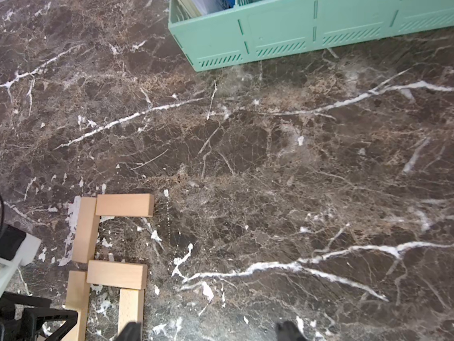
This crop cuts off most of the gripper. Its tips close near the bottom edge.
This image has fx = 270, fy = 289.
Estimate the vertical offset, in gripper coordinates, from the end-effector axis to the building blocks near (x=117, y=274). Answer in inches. down: 7.1 in
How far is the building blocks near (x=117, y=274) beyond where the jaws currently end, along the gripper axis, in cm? roughly 21.6 cm
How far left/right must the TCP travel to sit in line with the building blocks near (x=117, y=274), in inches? left: 4.9 in
